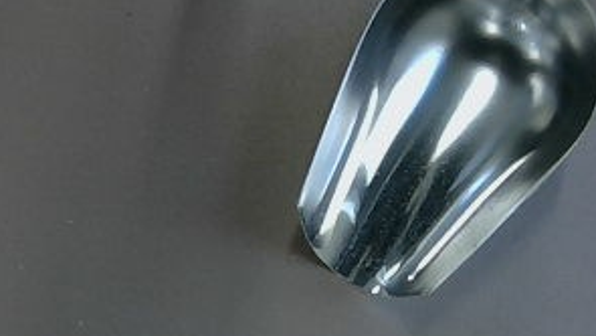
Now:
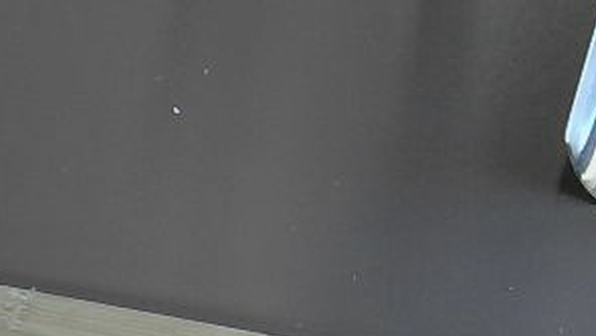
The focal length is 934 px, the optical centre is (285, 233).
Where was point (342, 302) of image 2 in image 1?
out of view
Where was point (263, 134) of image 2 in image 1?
out of view
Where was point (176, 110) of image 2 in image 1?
out of view
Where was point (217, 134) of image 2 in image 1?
out of view
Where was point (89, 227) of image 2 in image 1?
out of view
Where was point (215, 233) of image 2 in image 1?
out of view
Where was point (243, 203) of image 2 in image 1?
out of view
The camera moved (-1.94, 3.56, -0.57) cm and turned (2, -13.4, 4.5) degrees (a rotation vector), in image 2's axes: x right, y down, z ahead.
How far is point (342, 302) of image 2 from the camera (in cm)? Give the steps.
In image 1: out of view, so can't triangulate
Estimated depth ≈ 41.5 cm
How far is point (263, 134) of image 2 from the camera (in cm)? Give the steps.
In image 1: out of view, so can't triangulate
Estimated depth ≈ 43.7 cm
